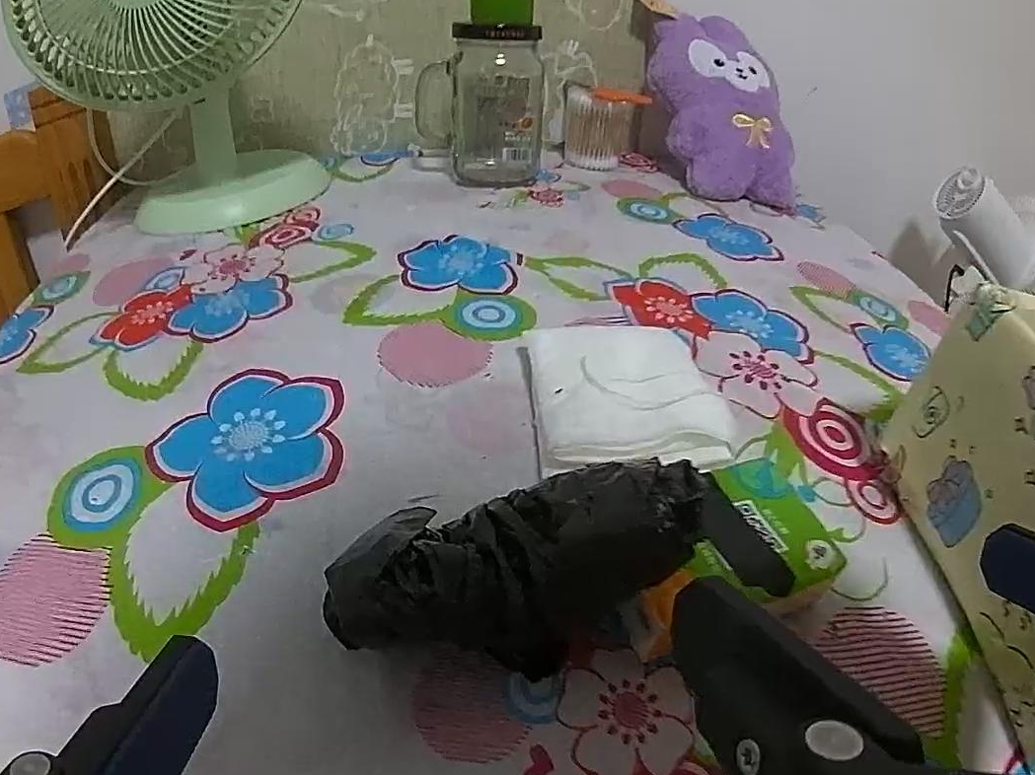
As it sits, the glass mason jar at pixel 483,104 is 128 millimeters tall.
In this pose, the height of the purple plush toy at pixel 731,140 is 150 millimeters.
